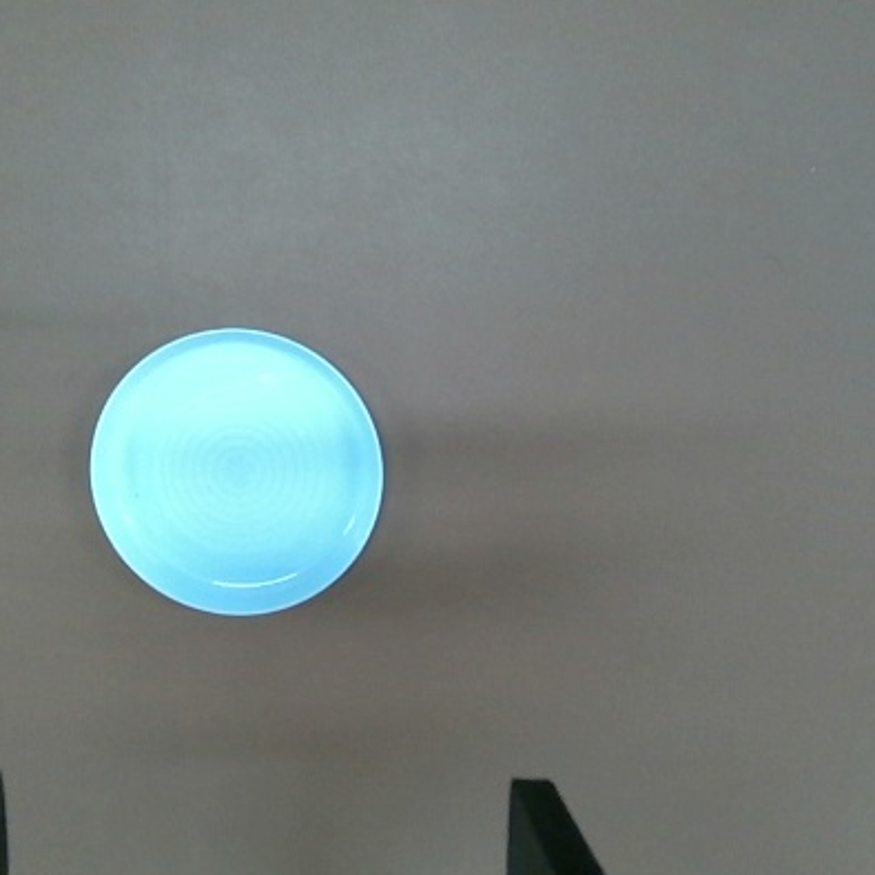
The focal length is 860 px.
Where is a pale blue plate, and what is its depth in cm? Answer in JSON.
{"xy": [235, 453], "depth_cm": 55.6}
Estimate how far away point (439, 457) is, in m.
0.553
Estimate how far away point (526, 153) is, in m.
0.509
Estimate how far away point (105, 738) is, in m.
0.606
